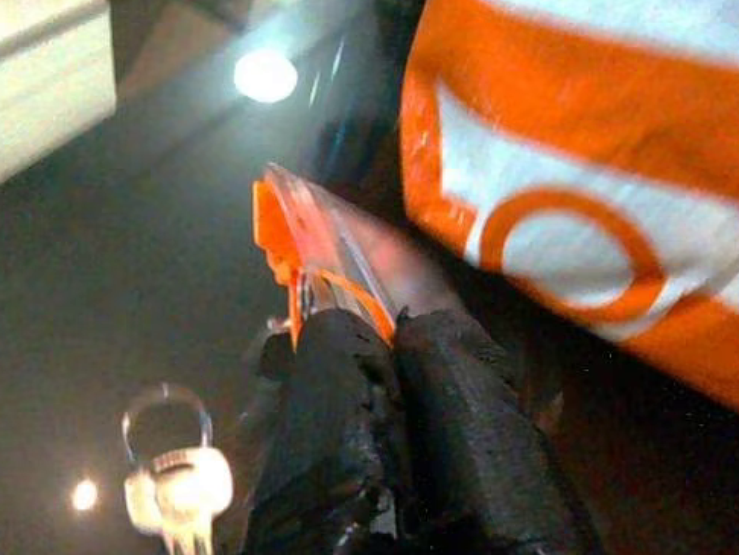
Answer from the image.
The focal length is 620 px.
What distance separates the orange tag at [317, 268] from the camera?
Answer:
About 11.8 cm.
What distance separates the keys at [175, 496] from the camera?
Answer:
About 15.7 cm.
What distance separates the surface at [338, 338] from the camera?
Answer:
About 7.8 cm.
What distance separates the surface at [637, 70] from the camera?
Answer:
About 15.1 cm.
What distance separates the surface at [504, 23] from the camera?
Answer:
About 16.9 cm.
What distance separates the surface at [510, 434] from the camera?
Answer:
About 6.5 cm.
